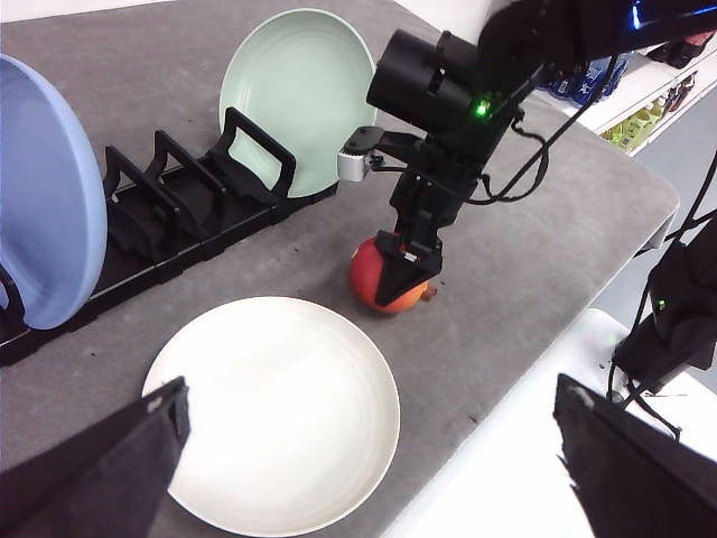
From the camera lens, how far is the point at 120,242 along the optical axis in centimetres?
48.8

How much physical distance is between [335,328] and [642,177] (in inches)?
25.49

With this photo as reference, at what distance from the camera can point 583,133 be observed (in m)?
0.903

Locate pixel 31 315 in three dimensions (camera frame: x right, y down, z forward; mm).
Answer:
(-270, 38, 405)

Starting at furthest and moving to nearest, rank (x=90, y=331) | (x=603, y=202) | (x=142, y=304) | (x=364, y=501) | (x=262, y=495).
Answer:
1. (x=603, y=202)
2. (x=142, y=304)
3. (x=90, y=331)
4. (x=364, y=501)
5. (x=262, y=495)

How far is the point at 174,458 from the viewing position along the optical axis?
11.2 centimetres

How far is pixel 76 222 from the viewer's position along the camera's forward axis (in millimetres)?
377

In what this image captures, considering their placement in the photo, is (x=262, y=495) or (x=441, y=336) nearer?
(x=262, y=495)

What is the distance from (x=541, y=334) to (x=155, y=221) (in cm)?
42.4

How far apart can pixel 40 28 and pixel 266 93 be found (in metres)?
0.366

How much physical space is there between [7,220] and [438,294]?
41.1 cm

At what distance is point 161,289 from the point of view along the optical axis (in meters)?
0.482

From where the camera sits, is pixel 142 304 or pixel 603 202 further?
pixel 603 202

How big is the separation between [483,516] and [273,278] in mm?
292

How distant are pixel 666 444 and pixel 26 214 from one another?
470 mm

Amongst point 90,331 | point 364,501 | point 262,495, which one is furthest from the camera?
point 90,331

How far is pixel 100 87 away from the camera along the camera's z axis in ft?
2.124

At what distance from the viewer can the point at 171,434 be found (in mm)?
110

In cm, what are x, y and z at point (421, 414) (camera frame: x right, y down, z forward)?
(4.5, 13.4, 46.6)

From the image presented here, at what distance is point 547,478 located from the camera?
45.9cm

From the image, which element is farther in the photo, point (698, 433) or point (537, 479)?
point (698, 433)

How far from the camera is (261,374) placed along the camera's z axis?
0.446 meters

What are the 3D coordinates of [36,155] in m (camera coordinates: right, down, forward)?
(-0.253, -0.085, 0.385)
